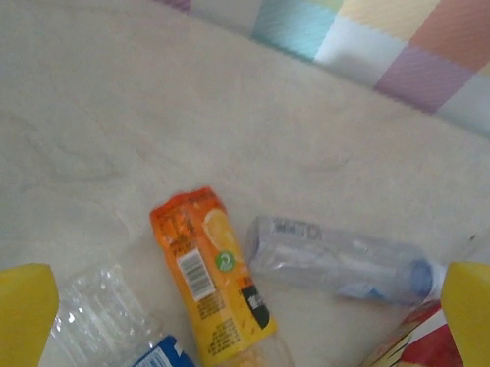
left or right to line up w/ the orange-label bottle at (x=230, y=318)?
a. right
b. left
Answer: b. left
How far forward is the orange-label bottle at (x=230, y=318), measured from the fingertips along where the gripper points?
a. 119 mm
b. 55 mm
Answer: a. 119 mm
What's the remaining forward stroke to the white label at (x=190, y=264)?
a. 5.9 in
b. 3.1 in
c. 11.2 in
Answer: a. 5.9 in
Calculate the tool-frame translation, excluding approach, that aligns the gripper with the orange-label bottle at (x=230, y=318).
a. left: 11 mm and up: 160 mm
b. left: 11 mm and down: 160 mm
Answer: b. left: 11 mm and down: 160 mm
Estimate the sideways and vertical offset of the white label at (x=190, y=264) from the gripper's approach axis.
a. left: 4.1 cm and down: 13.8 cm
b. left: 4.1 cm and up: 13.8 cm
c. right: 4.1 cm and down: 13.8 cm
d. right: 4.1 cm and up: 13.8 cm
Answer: a. left: 4.1 cm and down: 13.8 cm
